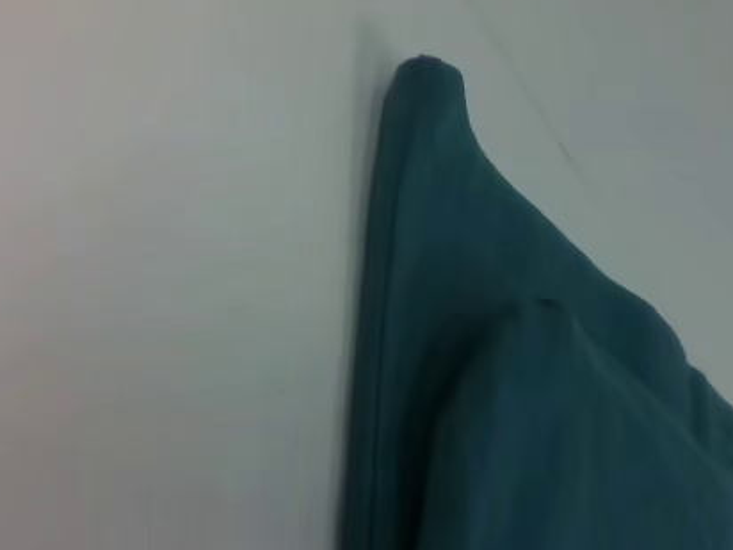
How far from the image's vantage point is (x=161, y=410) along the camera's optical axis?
0.560ft

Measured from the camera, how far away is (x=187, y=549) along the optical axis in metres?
0.17

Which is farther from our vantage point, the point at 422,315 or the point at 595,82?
the point at 595,82

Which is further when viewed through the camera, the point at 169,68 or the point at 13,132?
the point at 169,68

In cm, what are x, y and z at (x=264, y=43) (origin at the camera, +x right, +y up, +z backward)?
(-2.1, 4.7, -22.4)

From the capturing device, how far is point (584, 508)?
0.850 ft

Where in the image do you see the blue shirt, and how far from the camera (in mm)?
[577,488], 258 mm

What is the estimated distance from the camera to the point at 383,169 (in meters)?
0.24

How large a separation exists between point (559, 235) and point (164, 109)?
0.500 ft

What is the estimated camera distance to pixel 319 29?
243 millimetres

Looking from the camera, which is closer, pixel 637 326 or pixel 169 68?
pixel 169 68

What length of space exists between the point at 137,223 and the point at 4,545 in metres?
0.06

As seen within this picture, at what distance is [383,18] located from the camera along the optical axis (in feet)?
0.88

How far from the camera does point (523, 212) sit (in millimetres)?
298

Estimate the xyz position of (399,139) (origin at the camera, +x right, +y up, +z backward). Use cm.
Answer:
(0.8, 3.1, -25.2)

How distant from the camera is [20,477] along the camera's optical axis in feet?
0.48

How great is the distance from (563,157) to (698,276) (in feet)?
0.36

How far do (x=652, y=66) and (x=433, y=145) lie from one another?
214 mm
